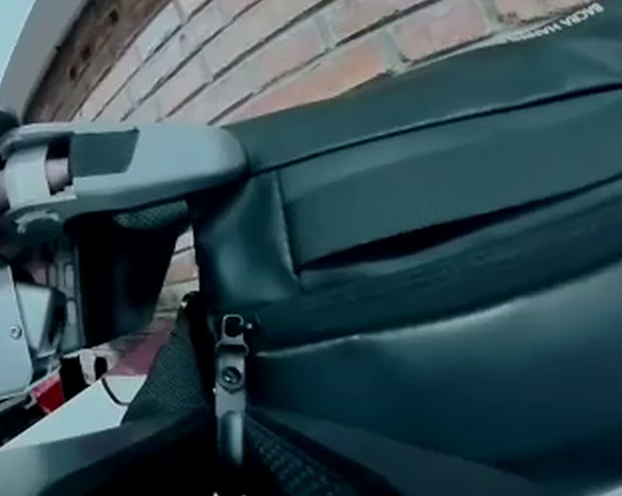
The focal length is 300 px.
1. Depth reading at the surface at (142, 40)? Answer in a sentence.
I'd estimate 0.425 metres.
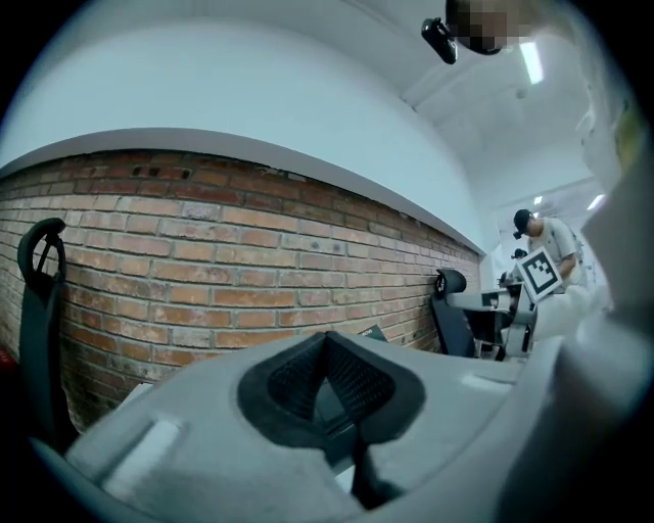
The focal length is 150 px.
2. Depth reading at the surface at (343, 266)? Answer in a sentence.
I'd estimate 0.559 metres.
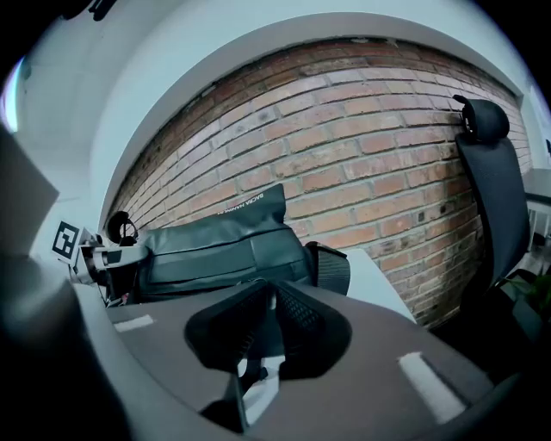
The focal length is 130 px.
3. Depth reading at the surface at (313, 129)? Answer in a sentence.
I'd estimate 0.308 metres.
